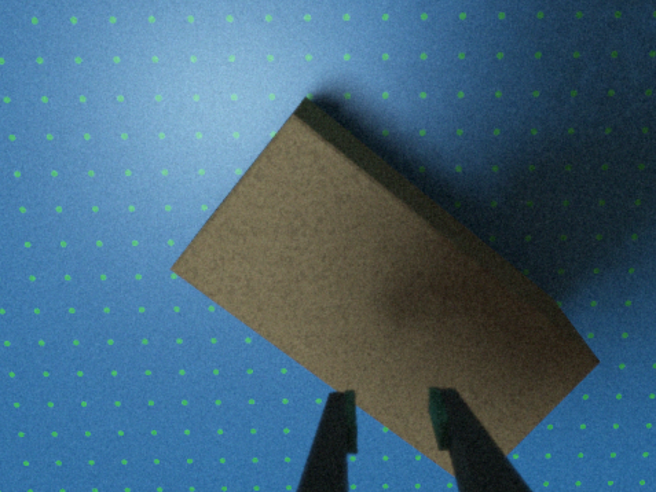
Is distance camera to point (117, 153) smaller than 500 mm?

yes

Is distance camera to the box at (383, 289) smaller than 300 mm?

yes

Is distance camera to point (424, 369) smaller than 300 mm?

yes

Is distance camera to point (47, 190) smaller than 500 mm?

yes

